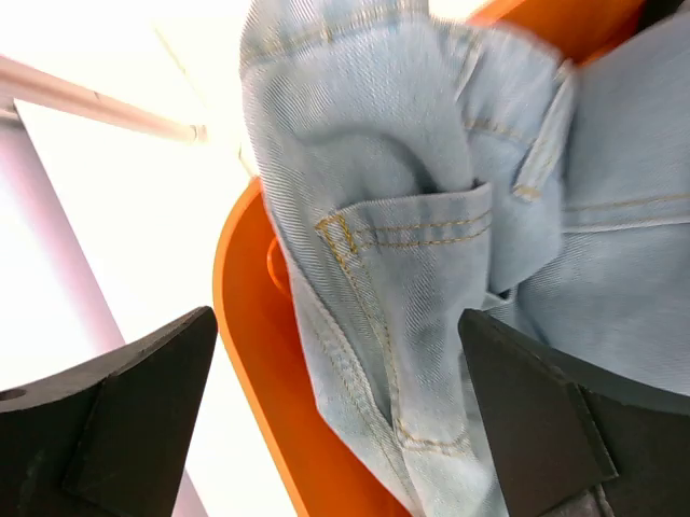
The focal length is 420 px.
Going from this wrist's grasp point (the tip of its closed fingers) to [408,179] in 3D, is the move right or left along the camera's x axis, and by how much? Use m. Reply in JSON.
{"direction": "right", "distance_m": 0.023}

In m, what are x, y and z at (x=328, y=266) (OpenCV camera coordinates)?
(-0.007, 0.002, 0.162)

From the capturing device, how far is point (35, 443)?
0.060 meters

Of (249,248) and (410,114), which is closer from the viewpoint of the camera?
(410,114)

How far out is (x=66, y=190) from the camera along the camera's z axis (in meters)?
0.553

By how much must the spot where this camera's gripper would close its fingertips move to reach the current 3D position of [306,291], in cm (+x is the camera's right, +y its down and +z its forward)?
(-1.4, -0.8, 1.9)

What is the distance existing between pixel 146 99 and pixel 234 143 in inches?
5.81

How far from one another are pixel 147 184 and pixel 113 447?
0.467m

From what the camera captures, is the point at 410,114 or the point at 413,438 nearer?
the point at 410,114

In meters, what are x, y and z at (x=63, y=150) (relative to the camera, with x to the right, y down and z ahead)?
(-0.376, -0.149, 0.551)

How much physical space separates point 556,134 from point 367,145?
0.273 feet

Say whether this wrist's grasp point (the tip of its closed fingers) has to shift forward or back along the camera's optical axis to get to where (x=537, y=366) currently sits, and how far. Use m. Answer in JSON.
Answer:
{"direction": "back", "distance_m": 0.058}

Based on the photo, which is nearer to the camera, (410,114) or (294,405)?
(410,114)

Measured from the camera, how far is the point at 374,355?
180 mm

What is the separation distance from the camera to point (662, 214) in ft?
0.455

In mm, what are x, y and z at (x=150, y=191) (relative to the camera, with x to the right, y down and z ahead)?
(-229, -83, 487)

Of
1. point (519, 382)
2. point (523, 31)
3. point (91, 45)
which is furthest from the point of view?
point (91, 45)

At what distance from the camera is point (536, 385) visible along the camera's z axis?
0.092 metres

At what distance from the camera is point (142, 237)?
49.8cm

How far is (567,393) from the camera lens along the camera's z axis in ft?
0.259

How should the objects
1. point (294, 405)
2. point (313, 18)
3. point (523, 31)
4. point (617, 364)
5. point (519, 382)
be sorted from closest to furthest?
point (519, 382) → point (313, 18) → point (617, 364) → point (523, 31) → point (294, 405)

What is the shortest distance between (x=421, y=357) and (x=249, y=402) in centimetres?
11.3

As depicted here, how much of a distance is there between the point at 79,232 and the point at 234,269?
41.8 cm

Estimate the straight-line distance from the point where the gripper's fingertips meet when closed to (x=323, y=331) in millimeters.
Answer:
30

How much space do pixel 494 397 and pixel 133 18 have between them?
56.1cm

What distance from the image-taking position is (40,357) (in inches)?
18.05

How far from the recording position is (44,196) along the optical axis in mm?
570
